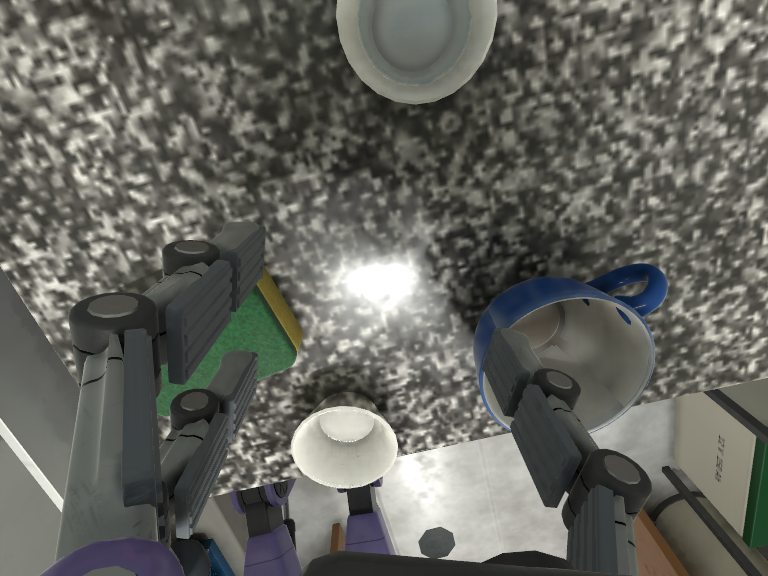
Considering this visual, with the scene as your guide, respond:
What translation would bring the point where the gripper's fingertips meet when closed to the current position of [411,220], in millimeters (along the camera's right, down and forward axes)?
(18, -63, 85)

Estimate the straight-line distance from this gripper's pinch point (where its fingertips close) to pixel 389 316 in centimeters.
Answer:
10.8

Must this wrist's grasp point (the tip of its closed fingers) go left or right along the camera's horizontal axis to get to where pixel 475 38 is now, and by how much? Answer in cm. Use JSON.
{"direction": "right", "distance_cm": 4.3}

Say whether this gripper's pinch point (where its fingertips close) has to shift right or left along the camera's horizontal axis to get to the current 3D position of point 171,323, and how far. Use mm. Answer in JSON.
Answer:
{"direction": "left", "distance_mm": 43}

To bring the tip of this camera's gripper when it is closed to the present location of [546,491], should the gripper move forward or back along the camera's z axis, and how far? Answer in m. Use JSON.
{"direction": "back", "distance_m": 0.039}

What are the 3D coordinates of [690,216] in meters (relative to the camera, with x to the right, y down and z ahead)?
(0.180, -0.042, 0.241)

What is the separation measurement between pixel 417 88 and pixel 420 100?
0.011 meters

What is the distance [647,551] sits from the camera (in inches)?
50.24

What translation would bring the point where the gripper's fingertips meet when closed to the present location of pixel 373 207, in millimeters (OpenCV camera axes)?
(-4, -69, 81)

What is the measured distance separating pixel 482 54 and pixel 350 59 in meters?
0.057

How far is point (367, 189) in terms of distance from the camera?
0.229 meters

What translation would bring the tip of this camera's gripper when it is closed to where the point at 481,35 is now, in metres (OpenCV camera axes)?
(0.045, -0.134, 0.027)

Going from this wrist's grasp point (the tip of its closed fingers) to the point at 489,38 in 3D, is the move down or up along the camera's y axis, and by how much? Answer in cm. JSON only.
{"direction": "up", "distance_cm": 13.1}

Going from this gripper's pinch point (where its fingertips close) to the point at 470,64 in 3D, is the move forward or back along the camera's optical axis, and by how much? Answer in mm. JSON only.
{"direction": "forward", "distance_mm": 30}

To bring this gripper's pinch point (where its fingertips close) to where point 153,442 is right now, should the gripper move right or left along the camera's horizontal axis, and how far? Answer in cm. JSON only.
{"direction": "left", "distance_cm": 3.0}

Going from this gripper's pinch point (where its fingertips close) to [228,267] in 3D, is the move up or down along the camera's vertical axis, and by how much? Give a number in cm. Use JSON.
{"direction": "up", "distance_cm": 2.9}

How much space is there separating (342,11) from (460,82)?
0.189 feet

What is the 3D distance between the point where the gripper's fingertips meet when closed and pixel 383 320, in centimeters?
10.9

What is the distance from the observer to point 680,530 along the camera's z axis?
1.459 m

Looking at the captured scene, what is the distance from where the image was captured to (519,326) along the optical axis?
0.258 metres
